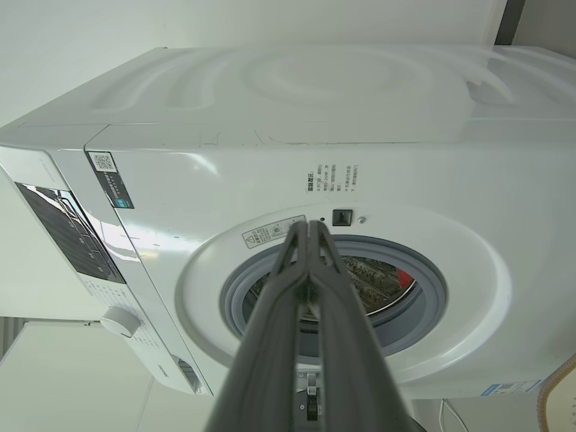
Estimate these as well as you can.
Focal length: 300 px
From where the picture was taken, the spot at [290, 216] is about 33.5 centimetres away.
The camera is separated from the spot at [338, 75] by 45.3 centimetres.
Comparing how far the spot at [54, 145] and the spot at [326, 44] are from the camera, the nearer is the spot at [54, 145].
The distance between the lens and the spot at [282, 217] is 33.7 centimetres.
The spot at [0, 414] has a depth from the camera of 105.2 centimetres.
The distance separating the spot at [224, 263] and the spot at [54, 145] is roughly 21.7 centimetres.
The camera is separated from the spot at [224, 263] by 39.3 centimetres.
